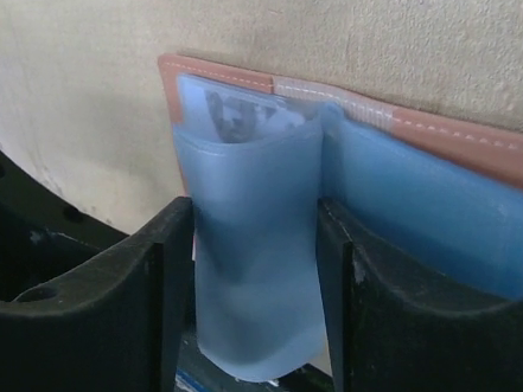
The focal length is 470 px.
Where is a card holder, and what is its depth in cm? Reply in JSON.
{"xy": [253, 185], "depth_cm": 13.2}
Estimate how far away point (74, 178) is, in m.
0.325
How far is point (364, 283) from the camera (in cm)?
8.3
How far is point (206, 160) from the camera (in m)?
0.131
